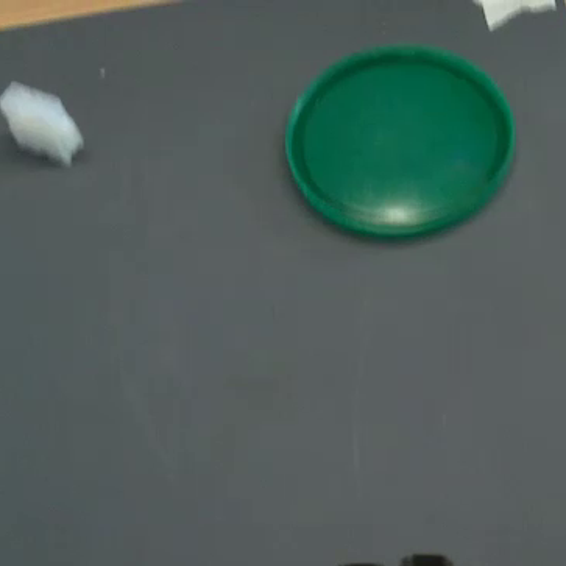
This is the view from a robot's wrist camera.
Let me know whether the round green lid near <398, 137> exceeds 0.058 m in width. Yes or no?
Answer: yes
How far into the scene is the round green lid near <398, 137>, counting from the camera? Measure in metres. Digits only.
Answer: 0.373
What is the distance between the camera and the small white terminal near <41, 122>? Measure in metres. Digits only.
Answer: 0.366
